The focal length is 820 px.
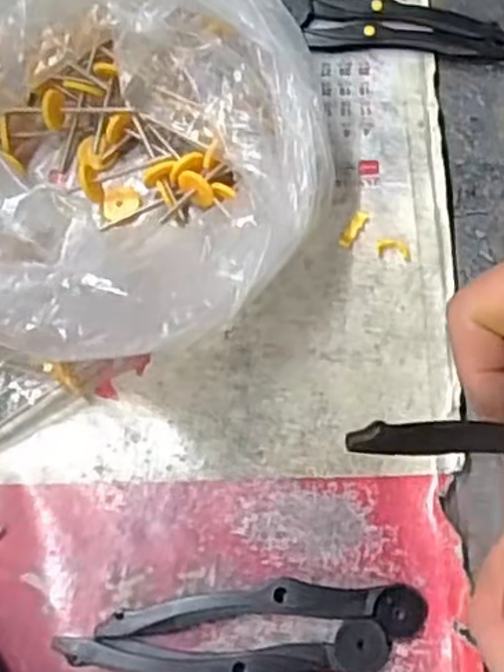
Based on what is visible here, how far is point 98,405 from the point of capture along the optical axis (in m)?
0.339

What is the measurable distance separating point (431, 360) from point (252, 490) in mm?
85

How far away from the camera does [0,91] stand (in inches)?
14.18

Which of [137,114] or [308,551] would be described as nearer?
[308,551]

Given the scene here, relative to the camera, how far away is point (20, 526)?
1.081ft

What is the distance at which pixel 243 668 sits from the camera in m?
0.301

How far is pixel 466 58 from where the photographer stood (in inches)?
14.28

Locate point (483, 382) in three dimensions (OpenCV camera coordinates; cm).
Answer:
(7.3, 1.4, 25.5)

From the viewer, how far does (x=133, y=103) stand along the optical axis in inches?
13.94

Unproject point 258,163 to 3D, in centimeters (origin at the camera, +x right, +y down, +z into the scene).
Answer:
(0.3, -6.6, 31.2)

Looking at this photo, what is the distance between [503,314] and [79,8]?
0.714 feet

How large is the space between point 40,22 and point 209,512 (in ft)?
0.677

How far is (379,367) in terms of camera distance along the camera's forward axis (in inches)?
13.02

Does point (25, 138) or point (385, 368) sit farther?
point (25, 138)

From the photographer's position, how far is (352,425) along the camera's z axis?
1.072ft

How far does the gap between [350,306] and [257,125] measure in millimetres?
83

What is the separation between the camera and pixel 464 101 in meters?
0.361

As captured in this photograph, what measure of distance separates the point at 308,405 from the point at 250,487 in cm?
3.7

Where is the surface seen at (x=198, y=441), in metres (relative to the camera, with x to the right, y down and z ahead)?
(-0.019, 0.039, 0.330)

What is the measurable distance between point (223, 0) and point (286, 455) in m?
0.182
